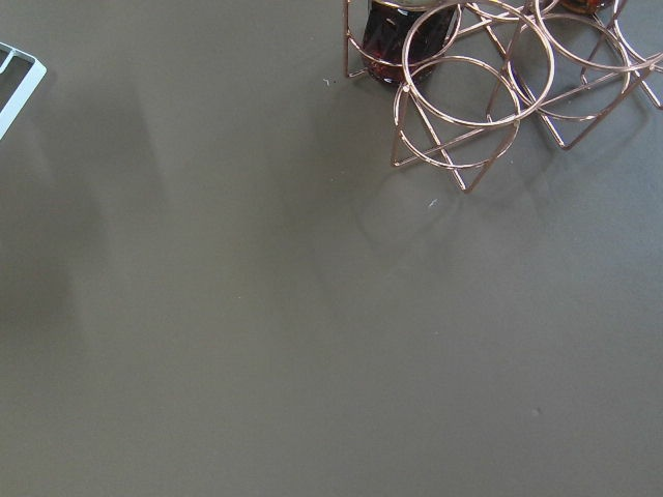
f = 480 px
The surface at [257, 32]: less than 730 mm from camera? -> Yes
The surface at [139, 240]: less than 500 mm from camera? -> Yes
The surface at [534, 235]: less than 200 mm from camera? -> No
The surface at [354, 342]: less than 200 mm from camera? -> No
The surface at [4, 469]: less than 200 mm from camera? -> No
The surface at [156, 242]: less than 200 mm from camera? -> No
